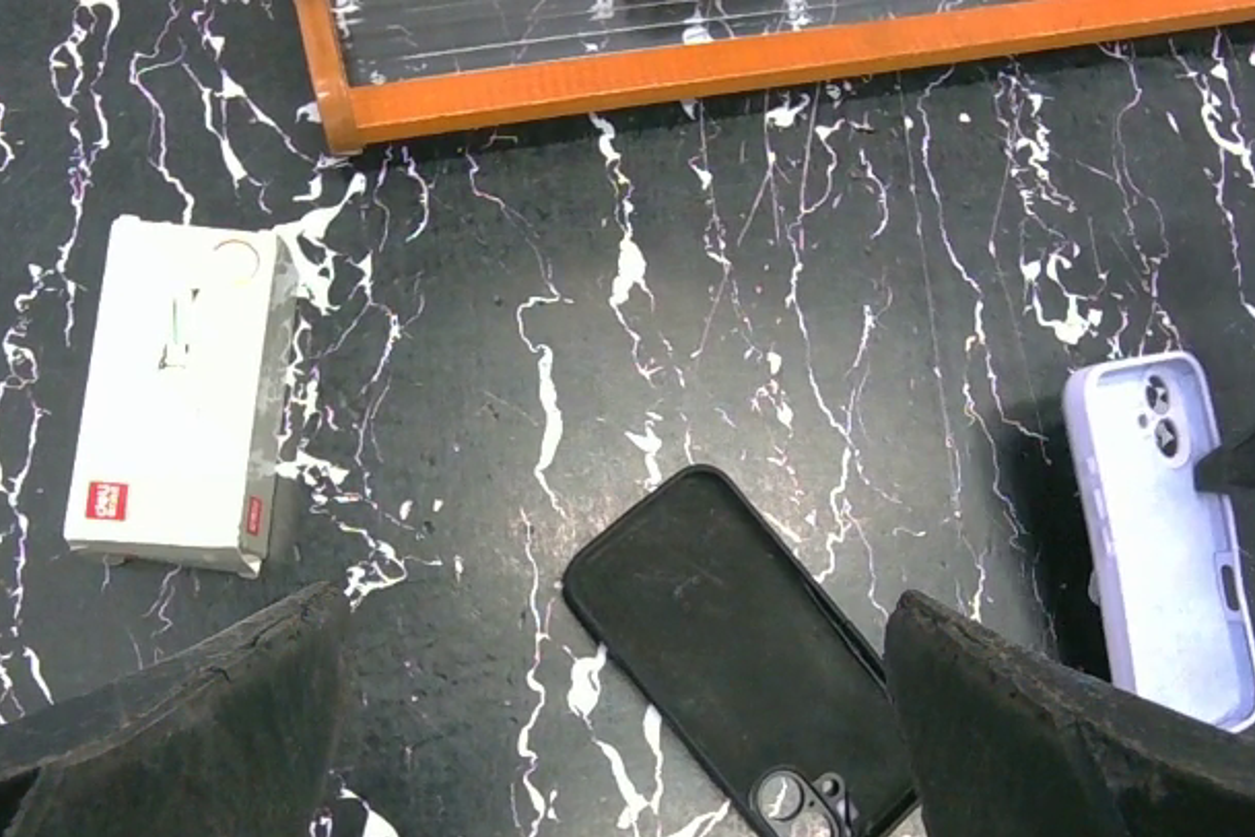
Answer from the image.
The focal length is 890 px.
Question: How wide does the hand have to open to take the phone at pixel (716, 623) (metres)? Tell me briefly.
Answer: Maybe 0.077 m.

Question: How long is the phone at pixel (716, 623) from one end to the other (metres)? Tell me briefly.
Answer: About 0.154 m, I think.

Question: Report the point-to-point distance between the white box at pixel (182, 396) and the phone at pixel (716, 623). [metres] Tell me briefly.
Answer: About 0.200 m.

